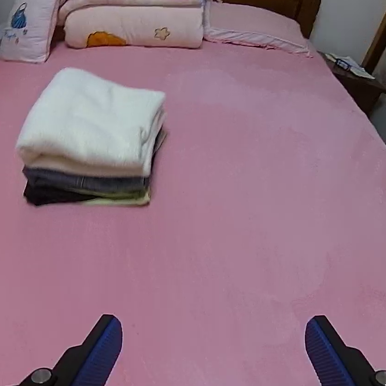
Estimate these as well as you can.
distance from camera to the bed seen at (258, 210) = 60.6 centimetres
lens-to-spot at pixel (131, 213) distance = 56.4 centimetres
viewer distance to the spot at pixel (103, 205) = 56.8 centimetres
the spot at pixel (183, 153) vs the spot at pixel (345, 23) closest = the spot at pixel (183, 153)
